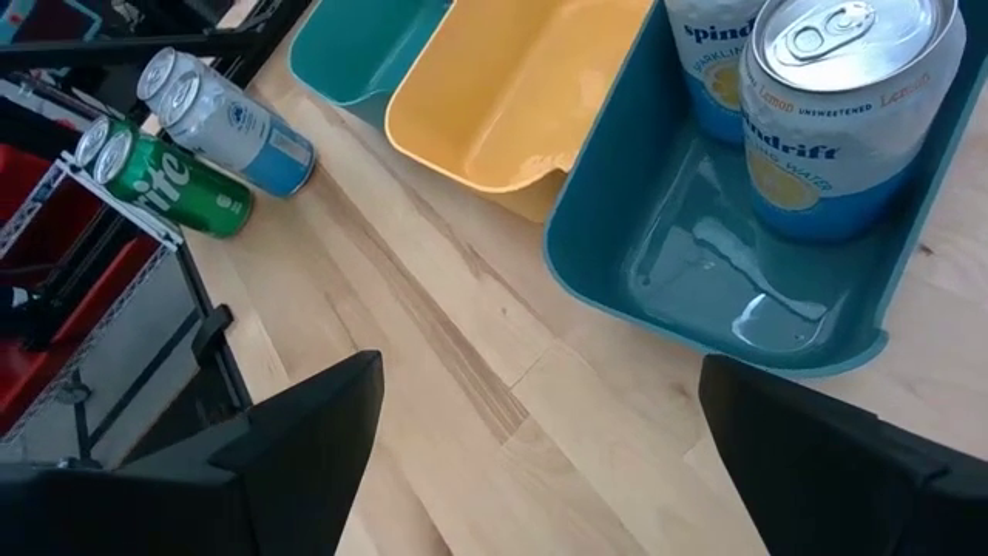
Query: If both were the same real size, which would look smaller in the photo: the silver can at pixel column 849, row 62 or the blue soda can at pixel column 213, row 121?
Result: the blue soda can
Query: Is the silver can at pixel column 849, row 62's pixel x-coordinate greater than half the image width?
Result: yes
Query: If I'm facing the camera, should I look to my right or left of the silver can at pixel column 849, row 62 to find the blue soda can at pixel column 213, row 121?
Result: right
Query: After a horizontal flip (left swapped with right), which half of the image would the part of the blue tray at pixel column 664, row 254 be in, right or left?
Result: left
